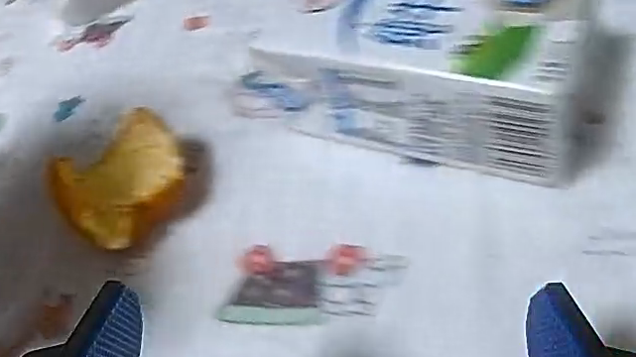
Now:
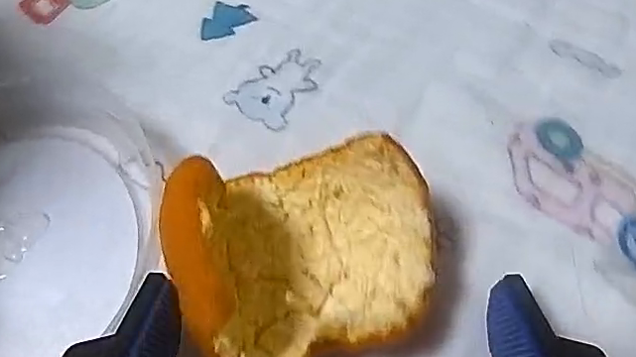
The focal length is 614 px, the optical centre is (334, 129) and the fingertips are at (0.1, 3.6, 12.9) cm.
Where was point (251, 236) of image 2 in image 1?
[94, 179]
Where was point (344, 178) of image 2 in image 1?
[133, 143]
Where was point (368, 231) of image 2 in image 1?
[148, 159]
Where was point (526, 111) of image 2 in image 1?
[232, 75]
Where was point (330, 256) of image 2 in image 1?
[135, 178]
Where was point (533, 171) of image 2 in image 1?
[240, 101]
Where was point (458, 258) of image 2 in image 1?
[208, 158]
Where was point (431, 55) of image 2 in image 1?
[178, 74]
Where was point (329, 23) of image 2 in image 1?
[121, 84]
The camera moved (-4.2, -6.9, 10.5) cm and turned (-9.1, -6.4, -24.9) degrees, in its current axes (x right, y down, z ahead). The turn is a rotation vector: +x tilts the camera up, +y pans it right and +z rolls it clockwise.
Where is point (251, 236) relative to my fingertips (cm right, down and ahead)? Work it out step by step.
Match in image 1: (94, 179)
Lens distortion: large, but it mostly cancels out here
Without the rotation = (94, 179) rotated by (9.1, 6.4, 24.9) degrees = (188, -5)
Shift in y = -5 - 236 = -241 px
Pixels from centre = -5 - 129 = -134 px
Depth = (focal length · move down - pixels from centre · move ahead) / shift = (614 · (-6.9) - (-134) · 10.5) / (-241) = (-4236.6 - (-1407)) / (-241) = -2829.6 / (-241) = 11.7 cm
Right of the camera = (x - centre x) · depth / focal length = (251 - 334) · 11.7 / 614 = -1.6 cm
Down from the camera = (y - centre y) · depth / focal length = (236 - 129) · 11.7 / 614 = 2.0 cm
From the fingertips = (right, down, depth) - fingertips = (-1.6, 2.0, 11.7) - (0.1, 3.6, 12.9) = (-1.7, -1.6, -1.2) cm
Would closing now pinch that exact spot? no
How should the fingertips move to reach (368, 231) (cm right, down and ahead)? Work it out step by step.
Match in image 1: (148, 159)
Lens distortion: small
Without the rotation = (148, 159) rotated by (9.1, 6.4, 24.9) degrees = (242, -1)
Shift in y = -1 - 231 = -232 px
Pixels from centre = -1 - 129 = -130 px
Depth = (focal length · move down - pixels from centre · move ahead) / shift = (614 · (-6.9) - (-130) · 10.5) / (-232) = (-4236.6 - (-1365)) / (-232) = -2871.6 / (-232) = 12.4 cm
Right of the camera = (x - centre x) · depth / focal length = (368 - 334) · 12.4 / 614 = 0.7 cm
Down from the camera = (y - centre y) · depth / focal length = (231 - 129) · 12.4 / 614 = 2.1 cm
From the fingertips = (right, down, depth) - fingertips = (0.7, 2.1, 12.4) - (0.1, 3.6, 12.9) = (0.6, -1.5, -0.5) cm
Would closing now pinch that exact spot? maybe
